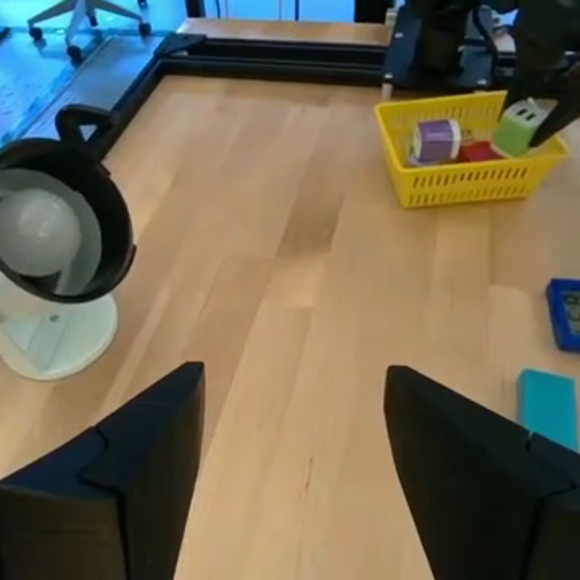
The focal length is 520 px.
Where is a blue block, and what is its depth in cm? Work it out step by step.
Pixel: (546, 389)
Opposite edges: (519, 411), (575, 408)
Apparent span = √((575 - 519)² + (411 - 408)²) = 56 px
Actual span ≈ 3.8 cm
Distance from the camera = focal length × actual span / apparent span = 520 × 3.8 / 56 = 35.3 cm
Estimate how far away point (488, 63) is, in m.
0.613
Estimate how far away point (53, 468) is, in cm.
6.3
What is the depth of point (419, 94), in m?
0.627
